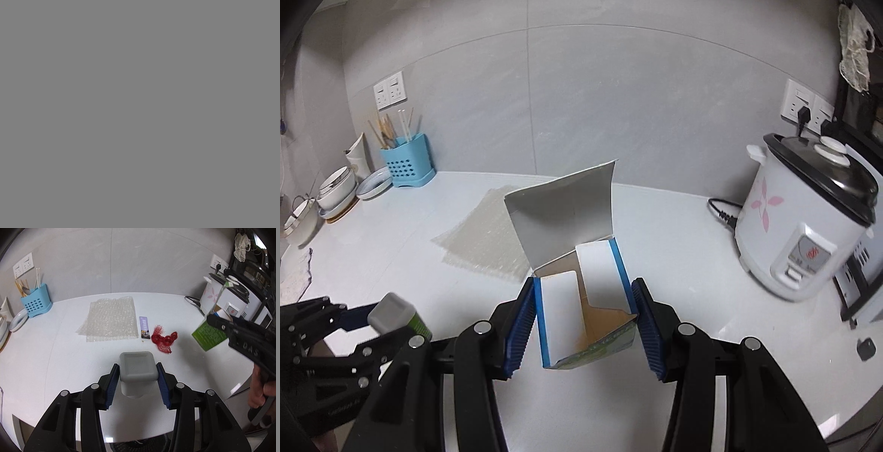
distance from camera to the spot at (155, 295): 49.3 centimeters
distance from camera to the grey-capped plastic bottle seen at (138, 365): 10.3 centimeters
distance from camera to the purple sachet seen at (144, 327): 34.0 centimeters
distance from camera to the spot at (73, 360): 24.5 centimeters
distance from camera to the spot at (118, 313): 37.2 centimeters
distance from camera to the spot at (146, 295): 48.1 centimeters
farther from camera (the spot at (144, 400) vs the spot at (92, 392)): The spot at (144, 400)
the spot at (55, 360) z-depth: 23.5 centimeters
